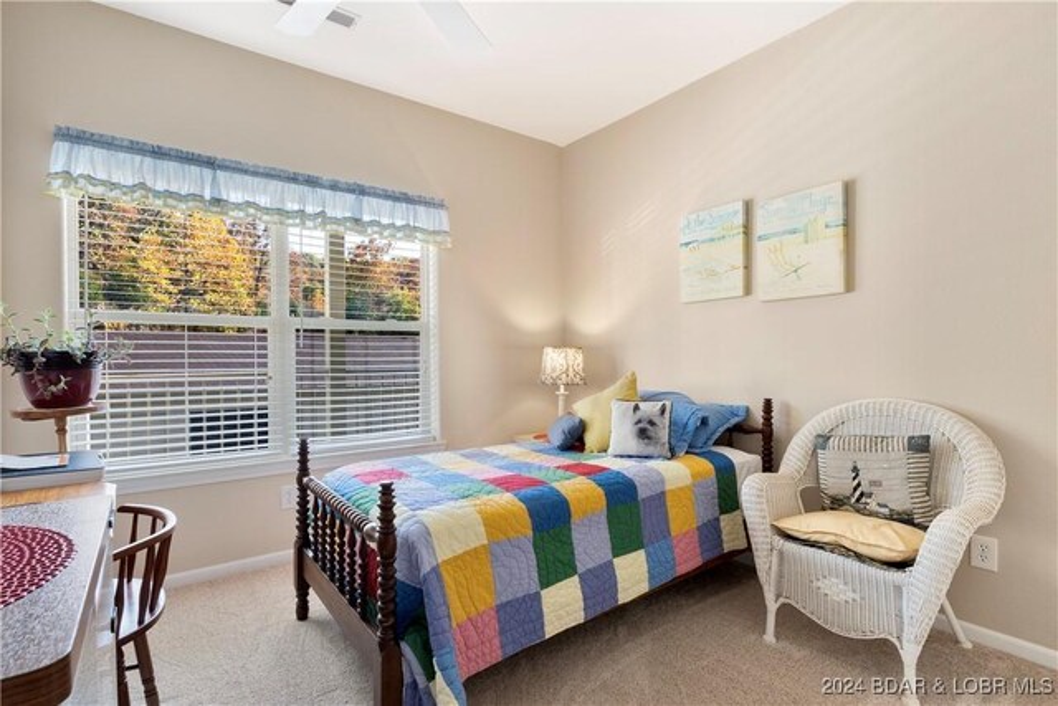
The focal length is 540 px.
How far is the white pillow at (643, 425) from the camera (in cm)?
272.3
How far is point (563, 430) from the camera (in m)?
2.973
